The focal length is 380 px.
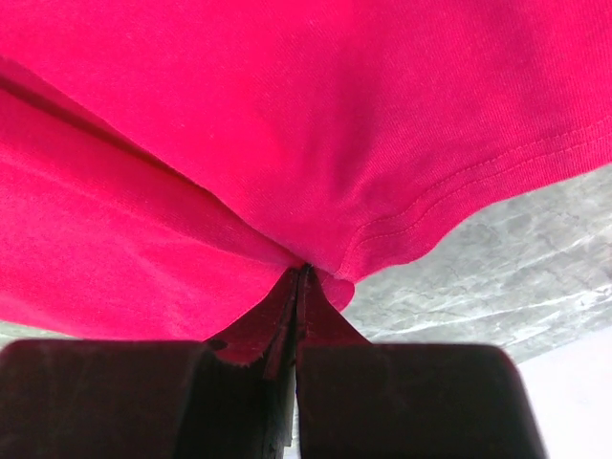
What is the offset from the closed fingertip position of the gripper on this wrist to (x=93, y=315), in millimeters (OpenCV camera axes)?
(-85, 18, 4)

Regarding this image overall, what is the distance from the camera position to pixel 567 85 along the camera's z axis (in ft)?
0.342

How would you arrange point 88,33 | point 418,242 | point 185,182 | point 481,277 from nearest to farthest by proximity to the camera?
point 88,33 < point 185,182 < point 418,242 < point 481,277

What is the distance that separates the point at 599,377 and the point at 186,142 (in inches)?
14.50

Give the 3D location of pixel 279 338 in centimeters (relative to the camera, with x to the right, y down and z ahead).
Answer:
(-0.7, 2.4, 8.1)

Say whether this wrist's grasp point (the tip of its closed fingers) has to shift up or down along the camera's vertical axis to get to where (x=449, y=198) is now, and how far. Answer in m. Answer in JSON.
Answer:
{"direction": "up", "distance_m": 0.029}

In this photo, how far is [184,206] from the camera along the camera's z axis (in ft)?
0.395

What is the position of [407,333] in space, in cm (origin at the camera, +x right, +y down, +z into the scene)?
(5.9, 6.6, 23.4)

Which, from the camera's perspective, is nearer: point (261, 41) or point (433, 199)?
point (261, 41)

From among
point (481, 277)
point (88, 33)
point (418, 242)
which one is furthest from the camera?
point (481, 277)

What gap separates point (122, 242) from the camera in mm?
127

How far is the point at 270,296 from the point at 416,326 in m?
0.145

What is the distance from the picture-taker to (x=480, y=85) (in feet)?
0.338

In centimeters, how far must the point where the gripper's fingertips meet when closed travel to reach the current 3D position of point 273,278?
1.1

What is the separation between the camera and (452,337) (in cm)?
25.0

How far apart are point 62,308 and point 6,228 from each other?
4.4cm

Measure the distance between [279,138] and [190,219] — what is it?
0.136ft

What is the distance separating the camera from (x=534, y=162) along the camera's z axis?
0.400ft

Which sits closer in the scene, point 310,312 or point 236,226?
point 310,312

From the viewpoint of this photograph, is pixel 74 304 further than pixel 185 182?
Yes

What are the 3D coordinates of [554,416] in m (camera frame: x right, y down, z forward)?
(0.203, 0.159, 0.314)

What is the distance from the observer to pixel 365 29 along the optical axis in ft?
0.290

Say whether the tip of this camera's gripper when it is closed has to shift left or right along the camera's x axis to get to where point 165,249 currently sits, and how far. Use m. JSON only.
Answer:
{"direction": "left", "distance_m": 0.047}

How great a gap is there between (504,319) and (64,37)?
0.864 ft

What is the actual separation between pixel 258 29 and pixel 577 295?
0.831 ft

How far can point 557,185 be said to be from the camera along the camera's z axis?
0.153 meters

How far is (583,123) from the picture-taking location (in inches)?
4.44
